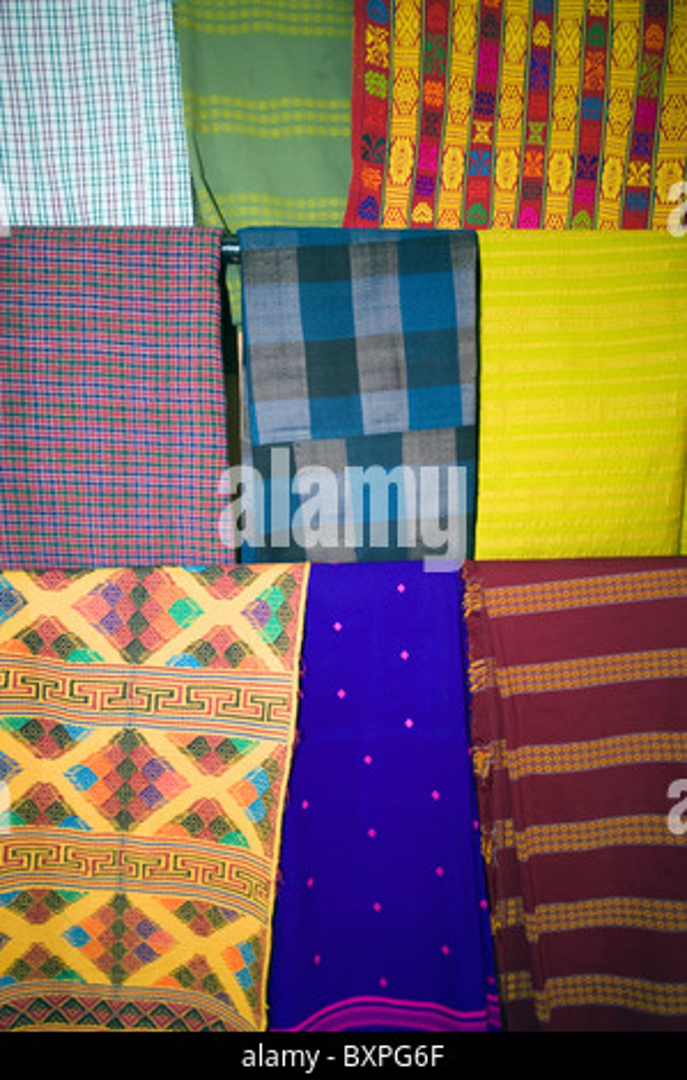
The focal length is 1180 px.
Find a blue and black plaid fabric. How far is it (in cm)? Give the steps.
Location: (359, 391)
Edges: (357, 230), (364, 559)
Size in pixels = √((364 − 357)² + (559 − 230)²) = 329 px
Physical size ≈ 64.0 cm
Distance from the camera = focal length × physical size / size in pixels = 1180 × 64.0 / 329 = 229.5 cm
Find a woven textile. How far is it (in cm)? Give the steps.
Location: (380, 816)
Edges: (380, 1028), (389, 564)
Size in pixels = √((389 − 380)² + (1028 − 564)²) = 464 px
Physical size ≈ 90.0 cm
Distance from the camera = focal length × physical size / size in pixels = 1180 × 90.0 / 464 = 228.9 cm
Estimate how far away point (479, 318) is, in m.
2.321
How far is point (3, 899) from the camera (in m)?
2.283
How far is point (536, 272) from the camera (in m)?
2.286
